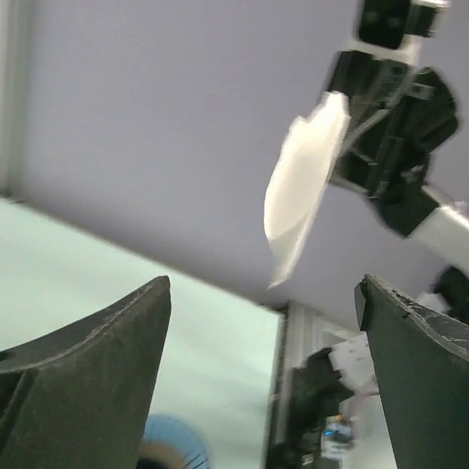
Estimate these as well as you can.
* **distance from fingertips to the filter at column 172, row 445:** 33.3 centimetres
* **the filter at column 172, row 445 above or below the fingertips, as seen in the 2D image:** below
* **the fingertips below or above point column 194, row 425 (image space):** above
